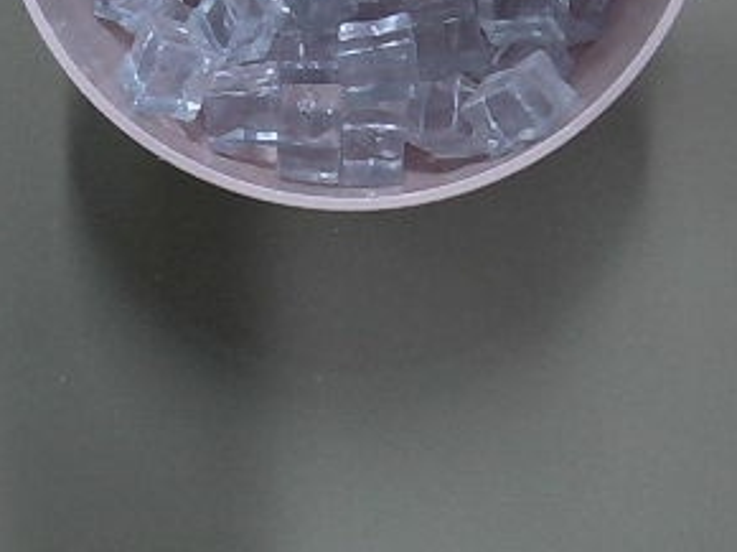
How far into the scene is pixel (1, 36), counting from the camera? In mm, please.

about 420 mm

How far into the scene is pixel (507, 283), counting from the camera? In mm, please.

about 410 mm

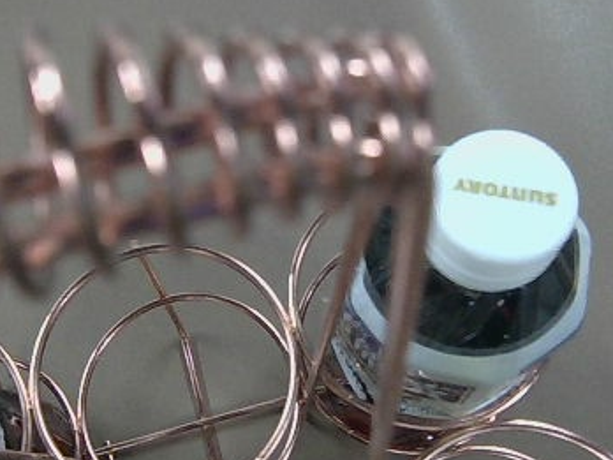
How far into the scene is pixel (258, 399), counting from the camera? In mm, please.

about 367 mm

How far into the scene is pixel (198, 198), counting from the camera? In mm, please.

about 155 mm

